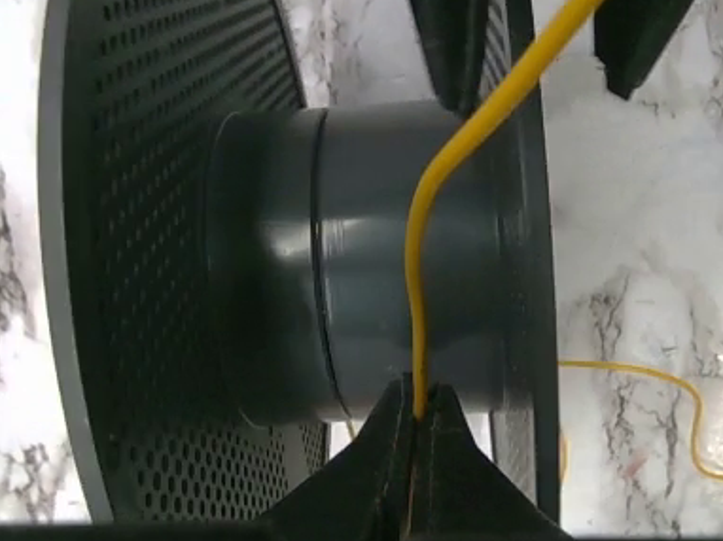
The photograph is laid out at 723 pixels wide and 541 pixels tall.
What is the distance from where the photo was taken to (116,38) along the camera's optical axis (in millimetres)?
143

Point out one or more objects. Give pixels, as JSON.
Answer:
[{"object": "thin yellow cable", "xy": [479, 122]}]

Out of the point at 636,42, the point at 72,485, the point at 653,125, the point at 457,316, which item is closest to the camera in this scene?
the point at 636,42

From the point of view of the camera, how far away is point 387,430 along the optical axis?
115mm

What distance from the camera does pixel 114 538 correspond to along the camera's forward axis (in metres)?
0.04

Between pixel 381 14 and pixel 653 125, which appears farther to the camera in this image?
pixel 381 14

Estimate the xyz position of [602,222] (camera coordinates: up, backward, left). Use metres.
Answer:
(0.019, -0.278, -0.093)

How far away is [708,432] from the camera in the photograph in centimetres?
27.3

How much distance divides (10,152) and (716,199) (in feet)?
0.96

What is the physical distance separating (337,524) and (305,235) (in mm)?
97

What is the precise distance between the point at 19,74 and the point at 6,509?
0.645 ft

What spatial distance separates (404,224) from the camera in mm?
165

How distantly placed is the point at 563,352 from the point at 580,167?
7.3cm

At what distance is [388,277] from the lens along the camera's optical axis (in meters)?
0.17

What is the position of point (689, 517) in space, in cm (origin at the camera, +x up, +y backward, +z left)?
(-9.9, -27.7, -13.1)

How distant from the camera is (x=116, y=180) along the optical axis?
0.456 ft

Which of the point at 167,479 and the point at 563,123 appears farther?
the point at 563,123

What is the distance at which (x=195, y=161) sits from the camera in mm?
168
